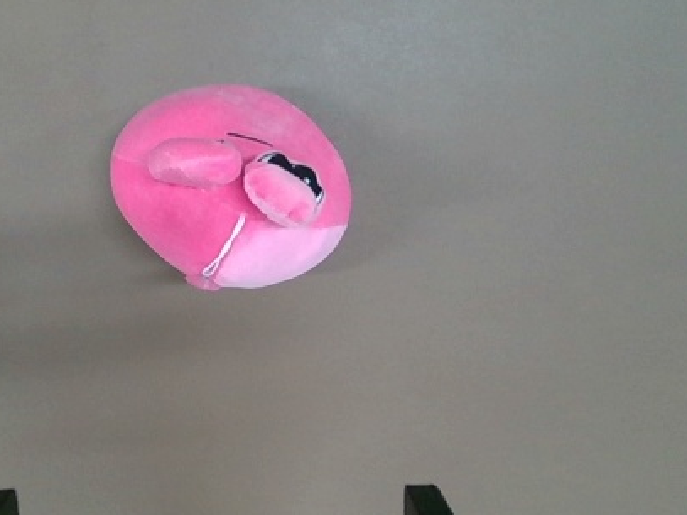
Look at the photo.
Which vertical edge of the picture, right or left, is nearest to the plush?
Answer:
Left
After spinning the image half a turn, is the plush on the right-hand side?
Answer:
Yes
